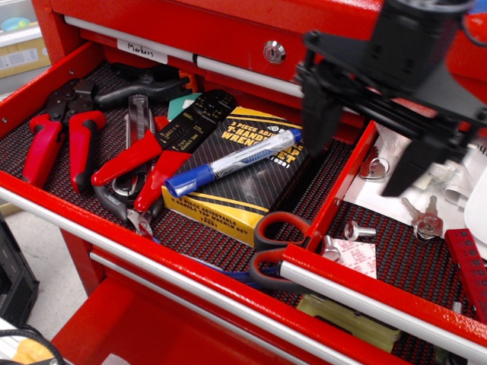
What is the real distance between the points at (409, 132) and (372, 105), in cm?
2.3
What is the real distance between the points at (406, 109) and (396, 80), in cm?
2.7
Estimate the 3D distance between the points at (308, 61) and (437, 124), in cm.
7.4
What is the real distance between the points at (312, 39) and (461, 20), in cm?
7.0
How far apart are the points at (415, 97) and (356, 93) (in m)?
0.04
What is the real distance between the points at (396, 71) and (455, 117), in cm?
3.4
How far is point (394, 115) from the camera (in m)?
0.23
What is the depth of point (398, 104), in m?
0.24
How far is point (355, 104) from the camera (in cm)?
24.4
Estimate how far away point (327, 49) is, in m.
0.23
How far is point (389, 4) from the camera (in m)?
0.19
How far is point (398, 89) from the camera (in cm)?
21.5
